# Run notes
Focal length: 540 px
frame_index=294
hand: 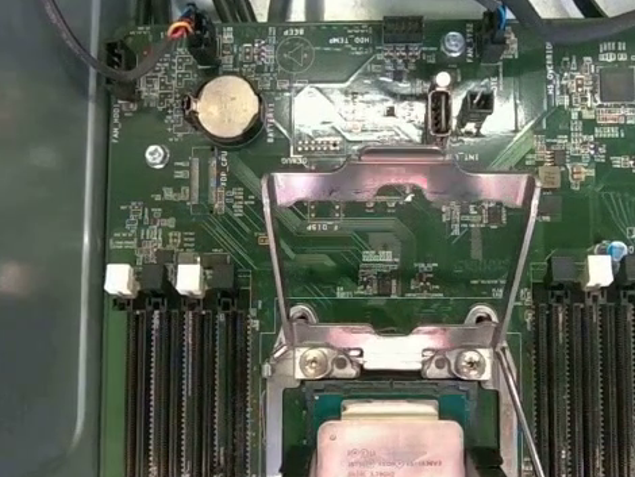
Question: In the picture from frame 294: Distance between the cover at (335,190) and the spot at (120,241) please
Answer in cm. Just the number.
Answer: 7.0

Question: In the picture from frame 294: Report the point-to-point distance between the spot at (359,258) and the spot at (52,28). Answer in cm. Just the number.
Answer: 10.8

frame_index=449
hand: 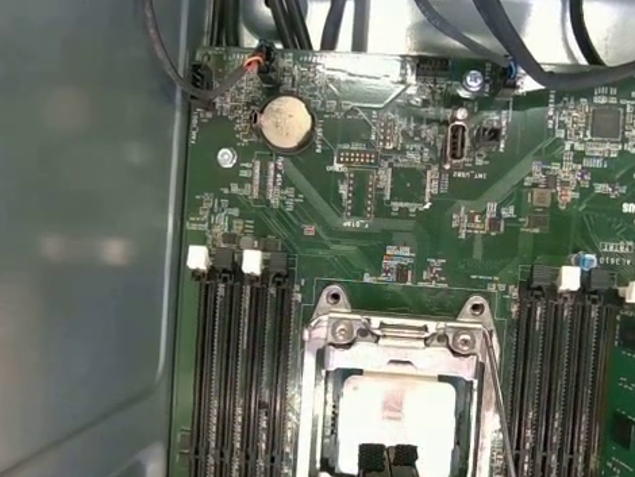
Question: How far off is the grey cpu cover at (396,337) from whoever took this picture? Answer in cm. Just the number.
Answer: 20.1

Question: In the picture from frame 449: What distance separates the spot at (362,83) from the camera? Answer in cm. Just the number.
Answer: 21.1

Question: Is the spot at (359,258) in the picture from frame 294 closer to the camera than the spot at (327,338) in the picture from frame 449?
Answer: yes

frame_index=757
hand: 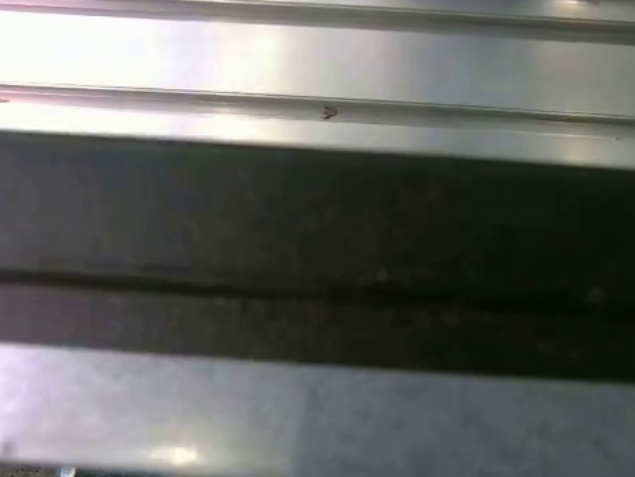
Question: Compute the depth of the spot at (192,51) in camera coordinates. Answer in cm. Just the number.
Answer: 22.6

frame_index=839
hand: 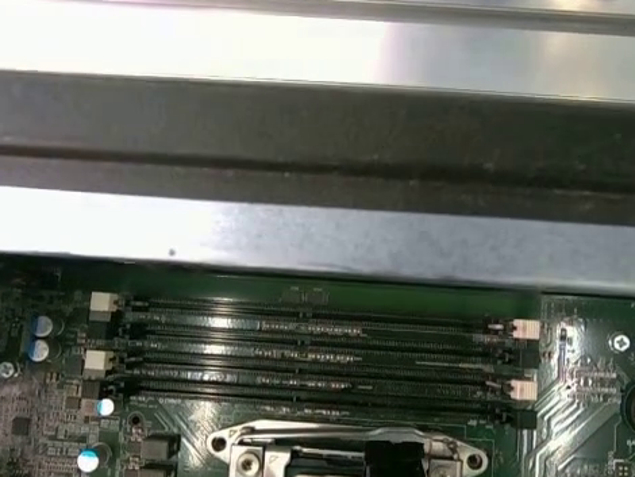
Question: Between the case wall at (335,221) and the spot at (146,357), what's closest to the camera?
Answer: case wall at (335,221)

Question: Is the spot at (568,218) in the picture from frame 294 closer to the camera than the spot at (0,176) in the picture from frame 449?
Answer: no

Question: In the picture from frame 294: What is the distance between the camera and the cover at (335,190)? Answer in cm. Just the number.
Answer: 16.7

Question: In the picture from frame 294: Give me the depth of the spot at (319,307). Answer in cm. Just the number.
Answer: 16.6

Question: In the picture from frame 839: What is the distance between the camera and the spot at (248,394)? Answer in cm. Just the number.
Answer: 19.8

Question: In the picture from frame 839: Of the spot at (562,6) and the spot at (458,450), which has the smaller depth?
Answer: spot at (458,450)

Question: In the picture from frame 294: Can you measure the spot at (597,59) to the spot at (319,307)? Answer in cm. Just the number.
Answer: 11.8

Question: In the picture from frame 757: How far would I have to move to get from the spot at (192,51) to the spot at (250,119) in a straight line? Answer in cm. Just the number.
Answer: 3.7

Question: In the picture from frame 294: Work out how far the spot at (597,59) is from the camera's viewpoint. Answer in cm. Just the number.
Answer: 16.5

